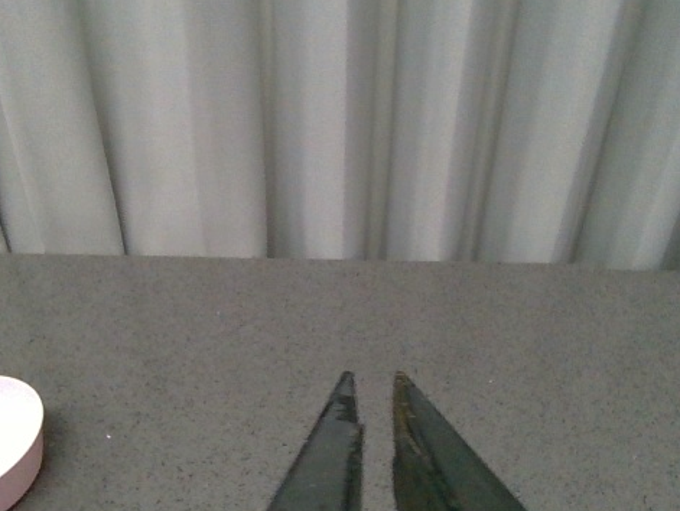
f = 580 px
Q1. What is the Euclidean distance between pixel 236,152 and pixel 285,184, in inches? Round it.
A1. 3 inches

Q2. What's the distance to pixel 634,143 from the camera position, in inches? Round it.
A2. 27 inches

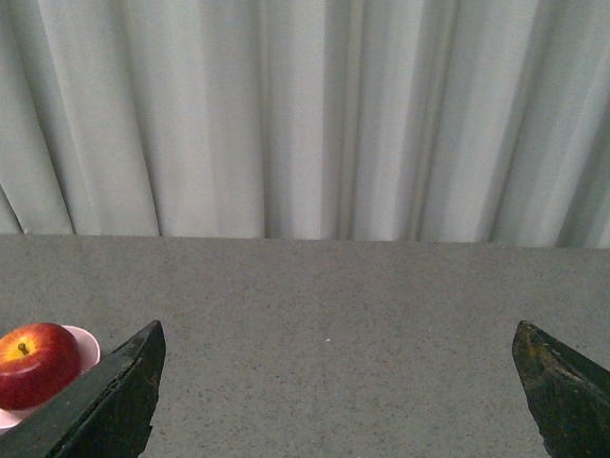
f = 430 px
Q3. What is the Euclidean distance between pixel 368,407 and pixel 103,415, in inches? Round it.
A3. 15 inches

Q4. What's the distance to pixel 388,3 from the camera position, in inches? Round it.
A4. 22 inches

